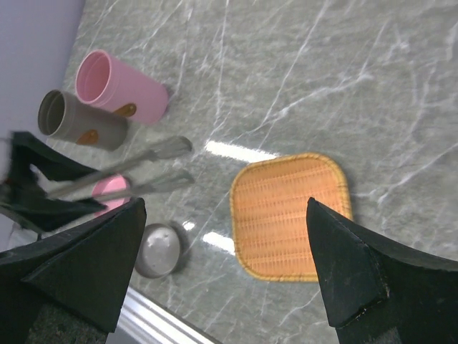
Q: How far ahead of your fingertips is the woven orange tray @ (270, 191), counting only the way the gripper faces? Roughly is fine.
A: roughly 20 cm
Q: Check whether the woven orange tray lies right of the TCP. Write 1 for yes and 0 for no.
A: 1
